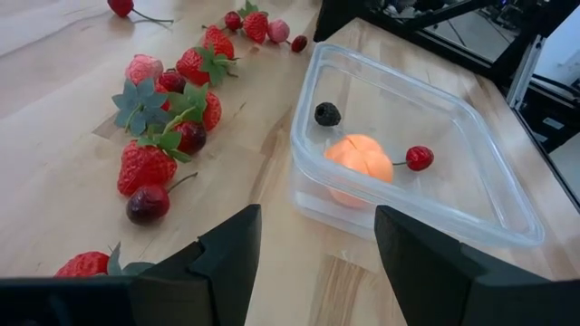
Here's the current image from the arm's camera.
Operator: Quick one: is the pale orange round fruit leftward of the tool tip?
Robot: No.
Operator: Tell me how far the end effector's fingertips are from the red cherry. (in millimeters) No need to be exact.
Robot: 213mm.
Operator: Is the gripper lined up with the dark berry to within 50mm?
Robot: Yes.
Operator: How far does the hand have to reach forward to get level with the dark berry? (in millimeters) No need to be exact.
Robot: 185mm.
Operator: How far must the end effector move forward until its tips are level with the pale orange round fruit? (in millimeters) No need to be exact.
Robot: 102mm.
